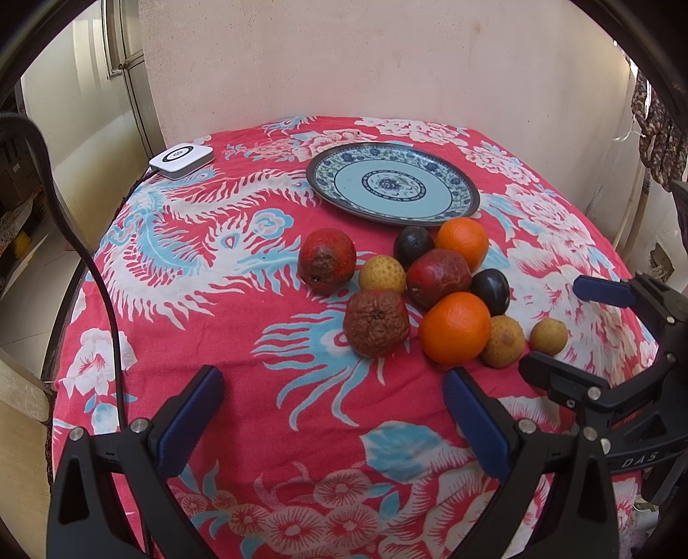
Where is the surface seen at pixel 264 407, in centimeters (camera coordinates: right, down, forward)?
(-2.9, 4.9, 10.4)

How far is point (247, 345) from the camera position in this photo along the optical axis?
0.402ft

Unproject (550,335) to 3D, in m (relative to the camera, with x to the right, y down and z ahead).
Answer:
(0.117, 0.022, 0.104)

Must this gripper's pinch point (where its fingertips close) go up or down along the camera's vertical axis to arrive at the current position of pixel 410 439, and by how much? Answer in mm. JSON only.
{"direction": "down", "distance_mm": 26}

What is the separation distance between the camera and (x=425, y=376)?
0.369 feet

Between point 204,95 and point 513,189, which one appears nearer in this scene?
point 513,189

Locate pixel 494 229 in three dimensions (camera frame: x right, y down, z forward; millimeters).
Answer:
(132, -53, 181)

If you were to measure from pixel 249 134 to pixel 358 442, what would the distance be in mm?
365

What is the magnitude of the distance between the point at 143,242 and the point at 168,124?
255 millimetres

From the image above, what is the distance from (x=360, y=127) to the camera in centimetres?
30.9

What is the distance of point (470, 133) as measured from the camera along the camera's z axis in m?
0.37

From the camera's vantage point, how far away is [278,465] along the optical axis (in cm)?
8.8

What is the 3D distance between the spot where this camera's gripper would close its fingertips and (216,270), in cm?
9.0

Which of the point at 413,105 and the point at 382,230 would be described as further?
the point at 413,105

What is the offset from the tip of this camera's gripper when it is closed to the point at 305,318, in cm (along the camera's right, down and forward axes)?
(-1.3, -2.3, 0.1)

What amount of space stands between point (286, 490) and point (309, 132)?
14.05 inches

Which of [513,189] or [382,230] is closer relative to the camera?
[382,230]

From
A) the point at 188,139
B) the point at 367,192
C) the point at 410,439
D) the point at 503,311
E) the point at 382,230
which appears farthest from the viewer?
the point at 188,139

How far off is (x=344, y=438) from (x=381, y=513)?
0.120 feet

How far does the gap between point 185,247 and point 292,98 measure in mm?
292

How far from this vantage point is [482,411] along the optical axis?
0.236 ft

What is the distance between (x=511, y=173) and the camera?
0.27m

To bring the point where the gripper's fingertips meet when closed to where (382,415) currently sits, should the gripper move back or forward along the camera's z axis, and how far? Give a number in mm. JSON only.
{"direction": "back", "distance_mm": 29}

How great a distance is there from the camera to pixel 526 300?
138mm

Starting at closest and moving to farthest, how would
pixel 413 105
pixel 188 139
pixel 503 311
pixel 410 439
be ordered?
pixel 410 439, pixel 503 311, pixel 188 139, pixel 413 105

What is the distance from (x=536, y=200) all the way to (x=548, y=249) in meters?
0.10

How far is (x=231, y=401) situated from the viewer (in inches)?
4.15
